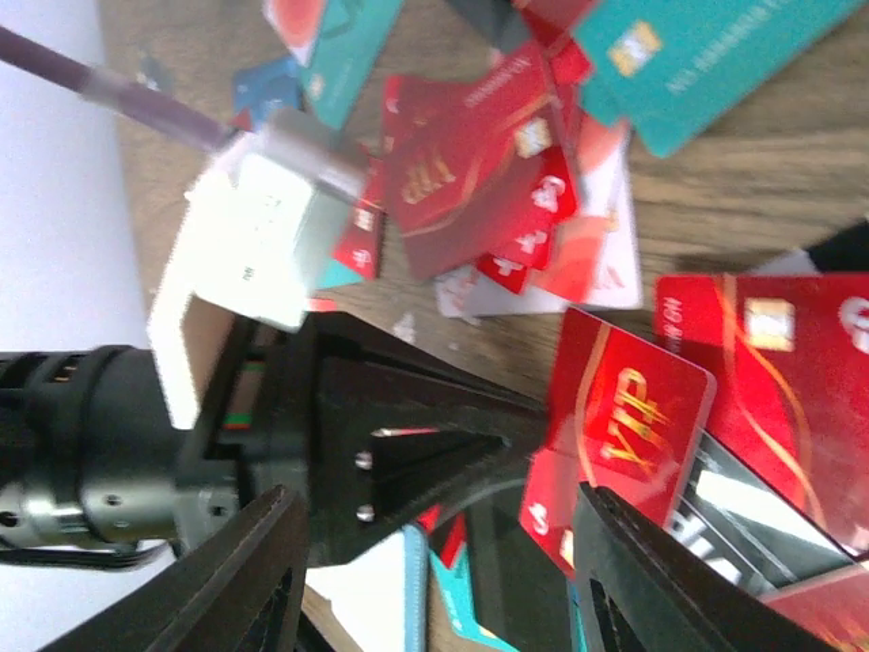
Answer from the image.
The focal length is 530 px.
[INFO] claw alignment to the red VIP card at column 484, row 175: Right 14 millimeters, then up 42 millimeters
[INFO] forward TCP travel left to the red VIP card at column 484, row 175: 110 millimeters
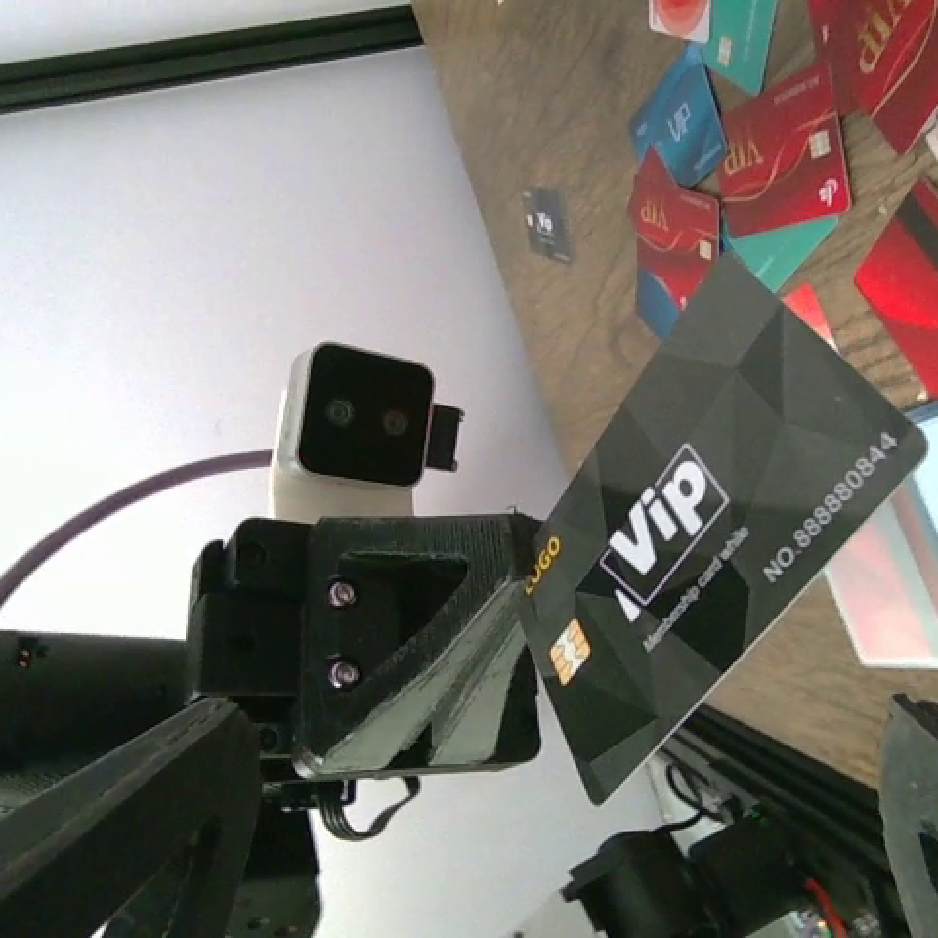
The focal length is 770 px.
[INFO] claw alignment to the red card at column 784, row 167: Right 89 millimeters, then up 52 millimeters
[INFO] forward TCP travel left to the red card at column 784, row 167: 265 millimeters
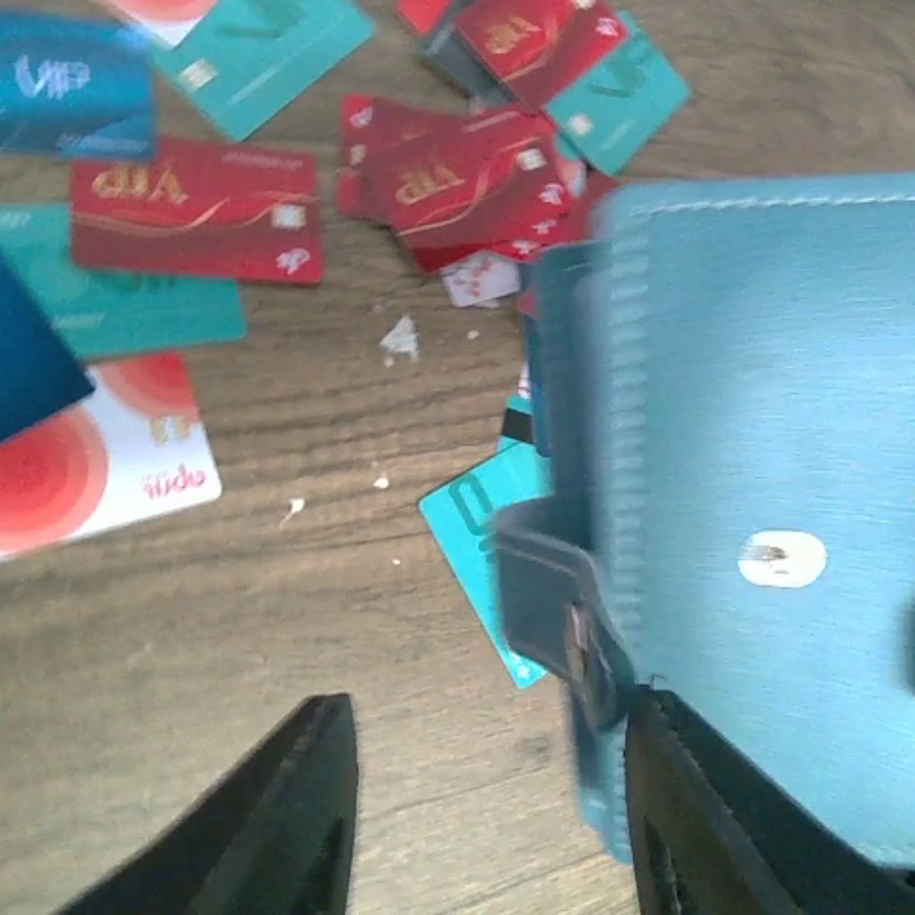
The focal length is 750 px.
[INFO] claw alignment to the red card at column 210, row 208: Left 104 millimeters, then up 42 millimeters
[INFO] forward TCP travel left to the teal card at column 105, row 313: 182 millimeters
